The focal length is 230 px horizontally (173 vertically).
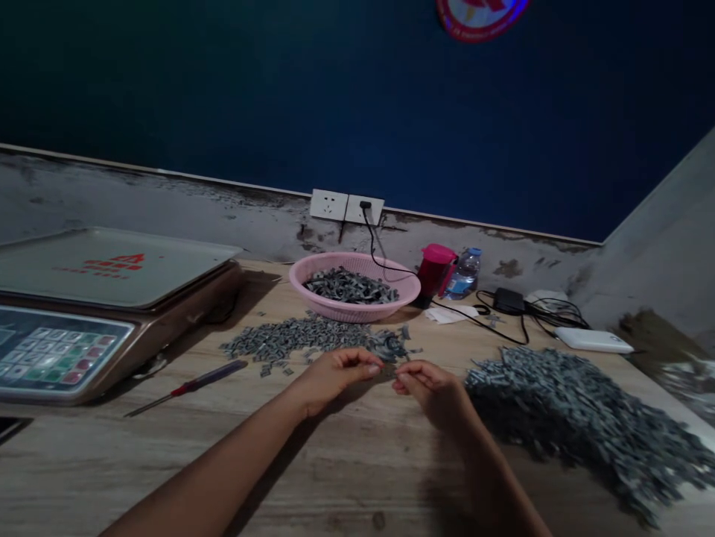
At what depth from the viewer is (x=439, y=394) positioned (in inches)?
10.57

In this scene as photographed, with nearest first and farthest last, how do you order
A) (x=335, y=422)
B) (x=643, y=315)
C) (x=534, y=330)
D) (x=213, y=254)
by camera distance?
(x=335, y=422) < (x=213, y=254) < (x=534, y=330) < (x=643, y=315)

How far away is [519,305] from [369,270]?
17.00 inches

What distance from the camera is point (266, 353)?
0.41m

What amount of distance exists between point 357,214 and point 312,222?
4.95 inches

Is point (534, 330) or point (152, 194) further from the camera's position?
point (152, 194)

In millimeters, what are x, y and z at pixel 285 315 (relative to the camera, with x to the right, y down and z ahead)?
(-147, 129, 502)

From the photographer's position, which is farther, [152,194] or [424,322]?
[152,194]

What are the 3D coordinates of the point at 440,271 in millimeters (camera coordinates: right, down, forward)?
(220, 10, 599)

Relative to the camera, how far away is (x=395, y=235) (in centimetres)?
63.3

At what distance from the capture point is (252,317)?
0.49 meters

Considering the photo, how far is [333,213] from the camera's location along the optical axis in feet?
1.99

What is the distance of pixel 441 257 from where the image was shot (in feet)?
1.79

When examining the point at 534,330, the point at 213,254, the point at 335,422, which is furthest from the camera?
the point at 534,330

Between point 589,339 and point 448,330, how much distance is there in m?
0.34

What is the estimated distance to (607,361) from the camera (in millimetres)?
476

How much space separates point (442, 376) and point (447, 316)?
0.953ft

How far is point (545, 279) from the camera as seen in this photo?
68.3 cm

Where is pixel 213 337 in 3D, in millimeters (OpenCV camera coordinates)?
(-247, 158, 434)

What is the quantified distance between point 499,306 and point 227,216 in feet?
2.61

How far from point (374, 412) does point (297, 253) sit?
53.3 cm

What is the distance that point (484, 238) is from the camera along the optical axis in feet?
2.00

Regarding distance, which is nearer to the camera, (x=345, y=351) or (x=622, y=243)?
(x=345, y=351)
